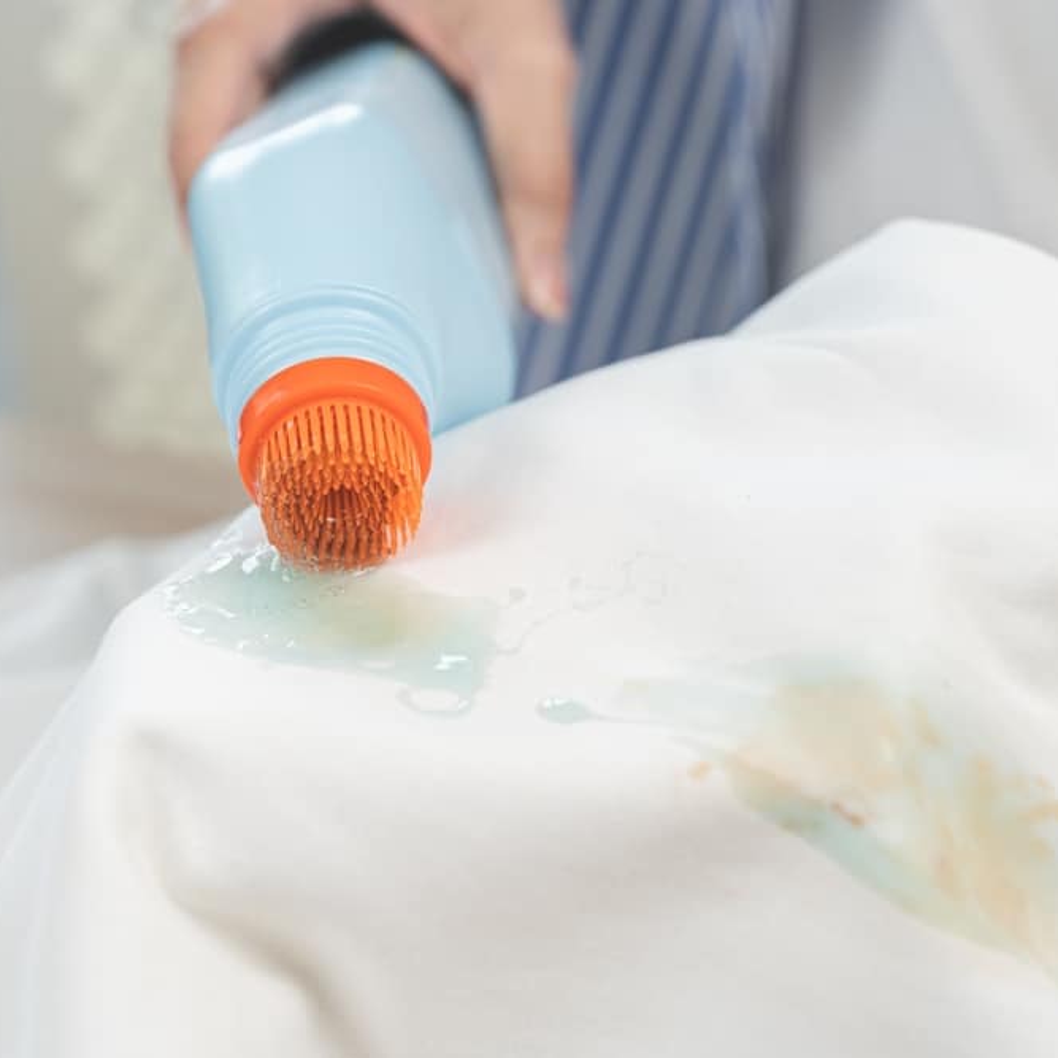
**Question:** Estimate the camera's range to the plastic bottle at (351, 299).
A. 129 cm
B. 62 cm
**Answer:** B

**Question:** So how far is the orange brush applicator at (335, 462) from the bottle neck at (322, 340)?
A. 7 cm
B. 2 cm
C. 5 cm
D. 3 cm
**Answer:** D

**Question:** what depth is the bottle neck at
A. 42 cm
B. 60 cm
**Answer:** B

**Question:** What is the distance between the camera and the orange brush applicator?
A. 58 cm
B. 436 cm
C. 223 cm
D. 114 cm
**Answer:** A

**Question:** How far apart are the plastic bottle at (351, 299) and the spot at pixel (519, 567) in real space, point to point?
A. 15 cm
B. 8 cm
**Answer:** B

